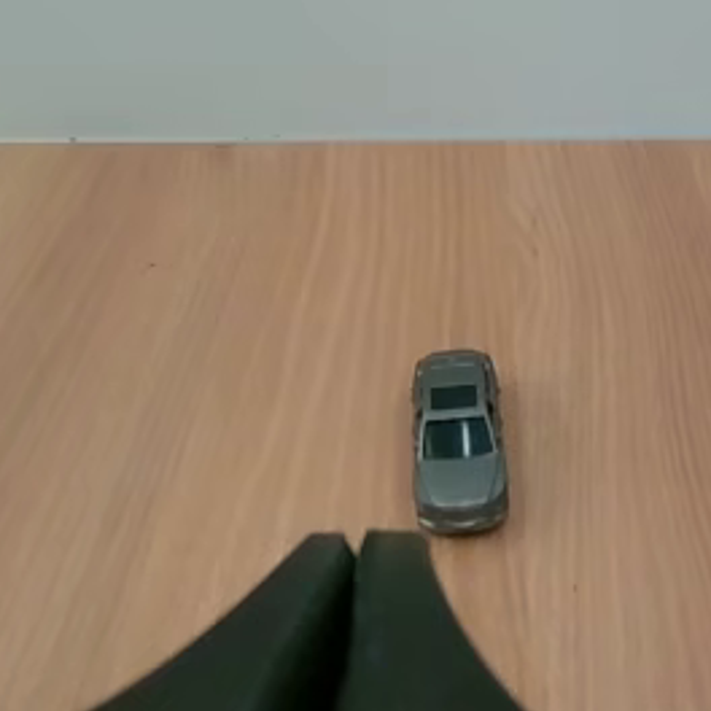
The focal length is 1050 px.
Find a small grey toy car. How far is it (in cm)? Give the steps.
Position in the image: (459, 467)
Endpoints: (416, 442), (502, 440)
Span in pixels = √((502 - 416)² + (442 - 440)²) = 86 px
Actual span ≈ 2.4 cm
Depth = focal length × actual span / span in pixels = 1050 × 2.4 / 86 = 29.3 cm
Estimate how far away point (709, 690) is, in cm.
25.3
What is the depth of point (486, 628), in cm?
26.7
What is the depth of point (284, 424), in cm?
33.0
